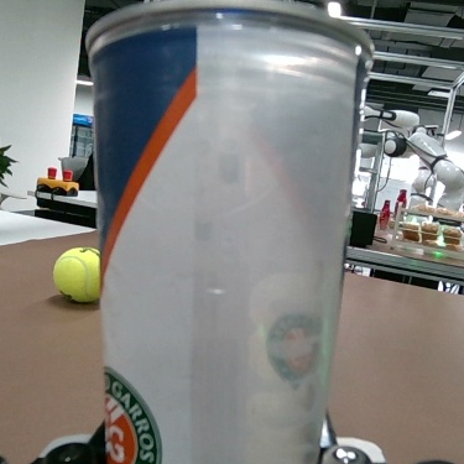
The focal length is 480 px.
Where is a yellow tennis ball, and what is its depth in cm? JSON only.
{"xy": [77, 269], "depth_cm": 55.2}
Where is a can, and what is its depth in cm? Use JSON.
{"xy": [230, 97], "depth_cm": 9.2}
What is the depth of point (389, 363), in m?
0.53
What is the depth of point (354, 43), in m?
0.10
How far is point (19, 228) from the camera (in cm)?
102.1
